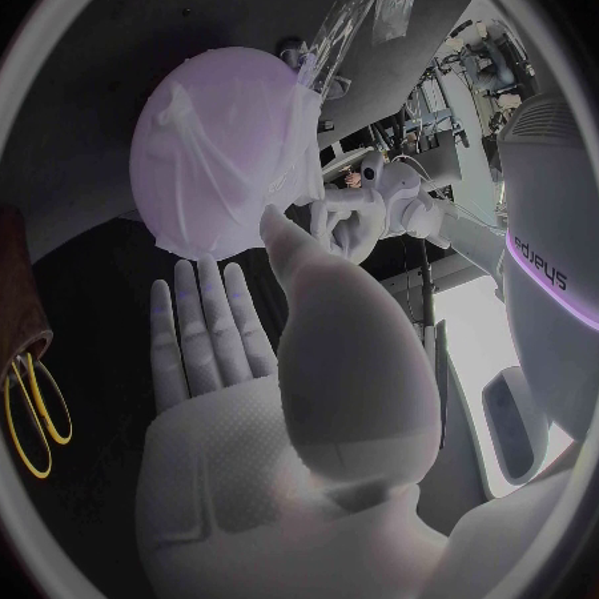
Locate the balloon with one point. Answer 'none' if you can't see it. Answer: (217, 140)
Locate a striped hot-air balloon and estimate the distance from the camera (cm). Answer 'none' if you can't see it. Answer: none
